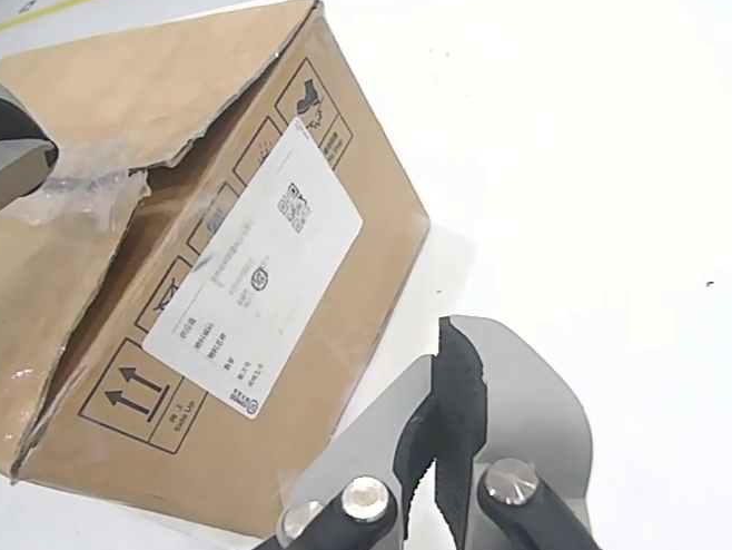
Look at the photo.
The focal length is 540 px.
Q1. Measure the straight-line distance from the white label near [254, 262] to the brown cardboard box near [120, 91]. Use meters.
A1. roughly 0.125 m

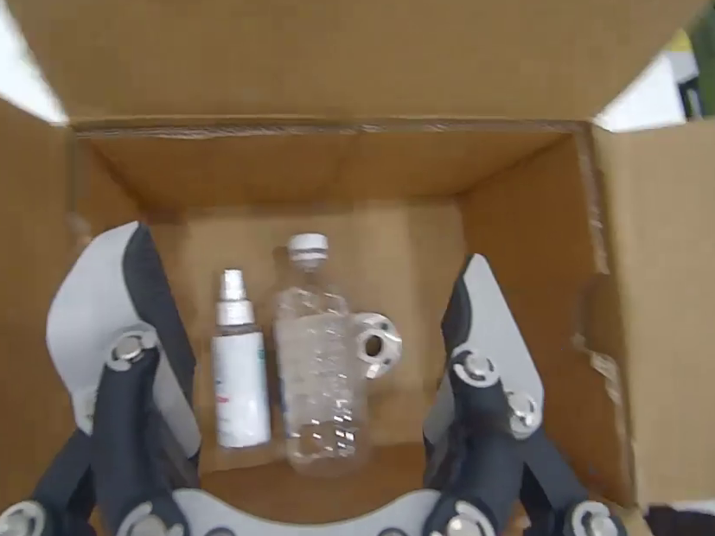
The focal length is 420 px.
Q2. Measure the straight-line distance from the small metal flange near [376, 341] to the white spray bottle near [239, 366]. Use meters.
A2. roughly 0.120 m

